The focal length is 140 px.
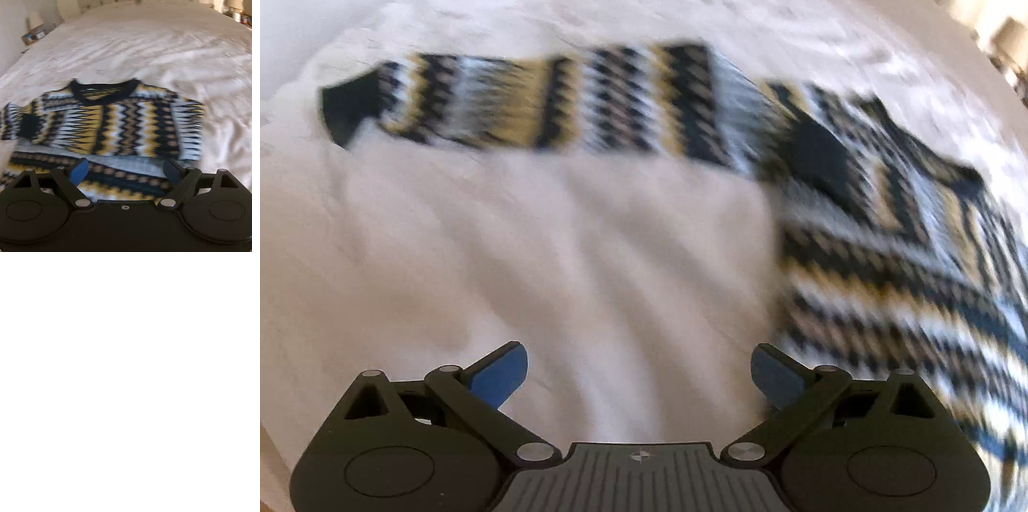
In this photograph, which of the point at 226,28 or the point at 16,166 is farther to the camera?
the point at 226,28

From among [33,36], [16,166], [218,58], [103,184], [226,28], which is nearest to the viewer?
[103,184]

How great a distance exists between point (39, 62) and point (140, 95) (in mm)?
598

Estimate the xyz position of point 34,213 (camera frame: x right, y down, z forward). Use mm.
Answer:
(-38, 36, 42)

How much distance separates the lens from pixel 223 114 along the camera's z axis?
0.795 feet

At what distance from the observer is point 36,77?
474 millimetres

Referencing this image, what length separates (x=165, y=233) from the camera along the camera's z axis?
0.04 m

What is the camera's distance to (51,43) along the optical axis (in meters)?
0.75

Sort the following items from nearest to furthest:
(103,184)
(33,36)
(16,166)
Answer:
(103,184) → (16,166) → (33,36)

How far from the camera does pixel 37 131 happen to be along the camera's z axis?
0.949ft

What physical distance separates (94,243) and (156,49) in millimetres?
513

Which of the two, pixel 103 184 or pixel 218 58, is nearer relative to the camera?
pixel 103 184

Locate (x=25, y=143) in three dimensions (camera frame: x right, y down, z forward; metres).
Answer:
(-0.239, 0.039, 0.279)

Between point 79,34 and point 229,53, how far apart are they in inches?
31.53

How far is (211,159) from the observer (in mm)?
200

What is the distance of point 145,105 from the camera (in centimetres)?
28.0

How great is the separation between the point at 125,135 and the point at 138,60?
267mm

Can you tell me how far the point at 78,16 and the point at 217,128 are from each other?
1.62 metres

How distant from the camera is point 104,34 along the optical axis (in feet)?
2.06

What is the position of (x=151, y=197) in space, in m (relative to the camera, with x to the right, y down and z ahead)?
(0.035, 0.099, 0.181)

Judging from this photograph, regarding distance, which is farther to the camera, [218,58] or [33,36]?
[33,36]

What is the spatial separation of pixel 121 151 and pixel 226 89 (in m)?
0.28

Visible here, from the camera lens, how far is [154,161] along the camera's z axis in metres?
0.21
